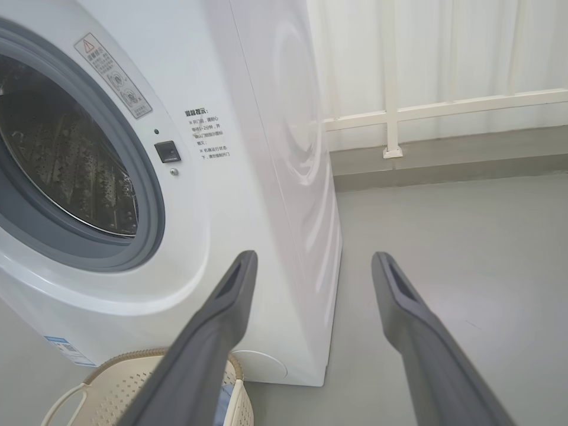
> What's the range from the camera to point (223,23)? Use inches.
9 in
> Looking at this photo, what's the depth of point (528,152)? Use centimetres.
88 cm
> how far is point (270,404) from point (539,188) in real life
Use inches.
38 in
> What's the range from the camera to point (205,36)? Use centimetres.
22 cm
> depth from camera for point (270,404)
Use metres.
0.49 m
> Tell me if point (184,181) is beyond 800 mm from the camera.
no
